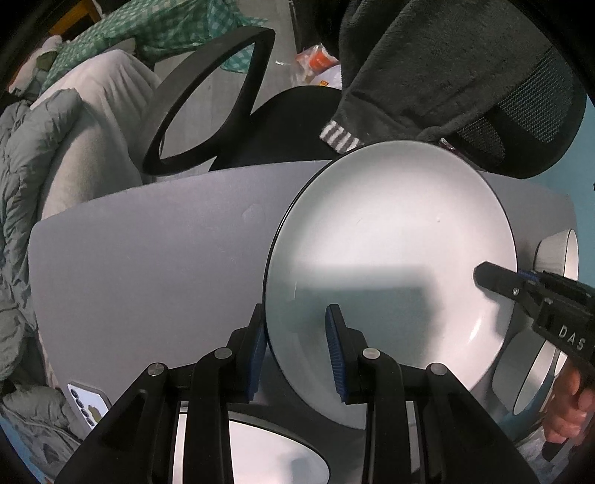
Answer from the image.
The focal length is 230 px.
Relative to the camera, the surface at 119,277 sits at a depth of 131 millimetres.
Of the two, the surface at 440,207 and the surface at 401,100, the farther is the surface at 401,100.
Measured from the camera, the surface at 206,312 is 139 millimetres away.
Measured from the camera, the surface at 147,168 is 210 millimetres away.
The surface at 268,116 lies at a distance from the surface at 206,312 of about 340 millimetres.
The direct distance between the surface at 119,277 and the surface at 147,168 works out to 145 millimetres.
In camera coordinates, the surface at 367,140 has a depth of 343 millimetres.
